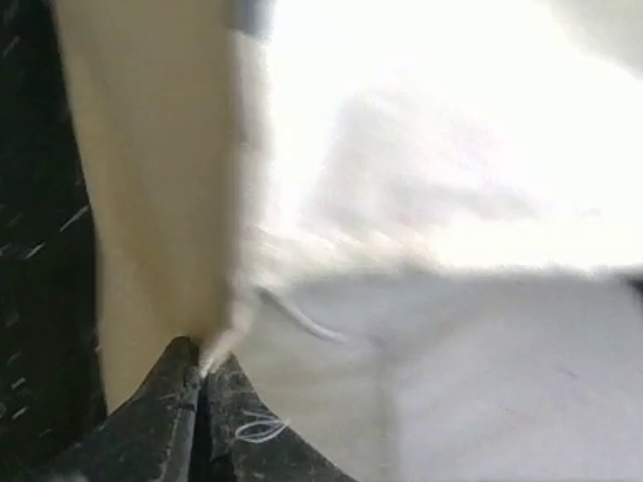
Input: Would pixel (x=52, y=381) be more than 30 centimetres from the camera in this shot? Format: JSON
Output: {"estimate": false}
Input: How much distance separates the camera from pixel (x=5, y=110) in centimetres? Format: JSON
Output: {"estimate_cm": 17.3}
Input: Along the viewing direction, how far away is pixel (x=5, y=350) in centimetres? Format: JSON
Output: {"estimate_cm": 18.3}
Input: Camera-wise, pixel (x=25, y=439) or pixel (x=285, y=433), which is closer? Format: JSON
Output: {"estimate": "pixel (x=285, y=433)"}
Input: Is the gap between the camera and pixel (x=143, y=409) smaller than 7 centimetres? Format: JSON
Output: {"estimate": false}
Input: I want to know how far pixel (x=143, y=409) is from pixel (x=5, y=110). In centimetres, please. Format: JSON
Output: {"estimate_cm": 10.7}
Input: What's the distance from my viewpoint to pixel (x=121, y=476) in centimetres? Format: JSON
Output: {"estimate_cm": 7.7}
